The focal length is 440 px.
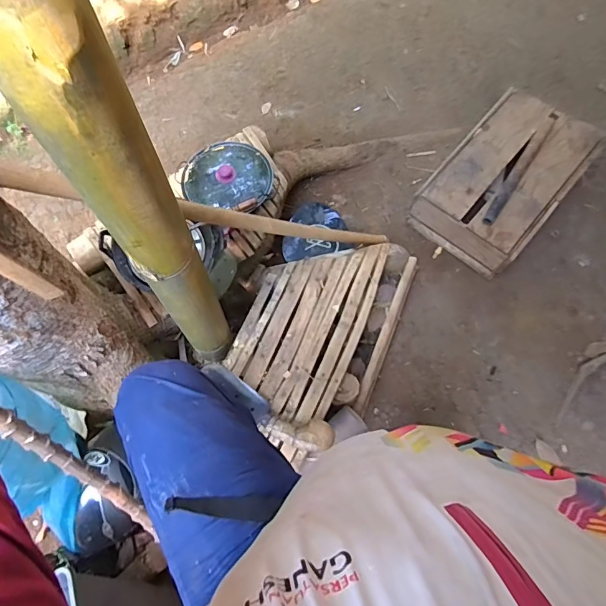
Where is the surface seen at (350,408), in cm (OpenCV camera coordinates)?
(12.1, 27.4, 121.0)

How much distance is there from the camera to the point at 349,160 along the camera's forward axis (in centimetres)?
160.1

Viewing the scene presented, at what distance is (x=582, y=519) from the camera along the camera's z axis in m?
0.248

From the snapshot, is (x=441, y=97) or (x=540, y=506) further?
(x=441, y=97)

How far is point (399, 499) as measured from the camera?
11.04 inches

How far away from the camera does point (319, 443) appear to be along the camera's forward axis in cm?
106.8

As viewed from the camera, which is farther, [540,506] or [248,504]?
[248,504]

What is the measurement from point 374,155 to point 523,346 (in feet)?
2.714

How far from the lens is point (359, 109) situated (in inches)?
69.79

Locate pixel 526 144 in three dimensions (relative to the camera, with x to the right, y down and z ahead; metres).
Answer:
(0.728, -0.530, 1.460)

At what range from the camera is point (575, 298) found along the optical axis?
149.5 centimetres

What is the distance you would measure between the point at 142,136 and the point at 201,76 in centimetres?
167.9

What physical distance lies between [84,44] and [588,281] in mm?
1621

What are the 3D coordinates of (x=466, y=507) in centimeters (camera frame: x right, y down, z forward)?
(9.2, 11.5, 27.4)

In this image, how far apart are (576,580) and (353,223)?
1401 mm

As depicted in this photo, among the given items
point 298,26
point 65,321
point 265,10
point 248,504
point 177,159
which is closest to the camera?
point 248,504

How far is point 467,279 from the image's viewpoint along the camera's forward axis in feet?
5.053

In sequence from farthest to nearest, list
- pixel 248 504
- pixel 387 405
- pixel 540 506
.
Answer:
1. pixel 387 405
2. pixel 248 504
3. pixel 540 506

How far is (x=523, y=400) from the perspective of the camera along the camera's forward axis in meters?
1.419

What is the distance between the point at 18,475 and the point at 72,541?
1.480 ft

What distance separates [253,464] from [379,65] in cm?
189.7

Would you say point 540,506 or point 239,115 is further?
point 239,115

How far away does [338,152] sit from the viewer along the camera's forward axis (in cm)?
158.2
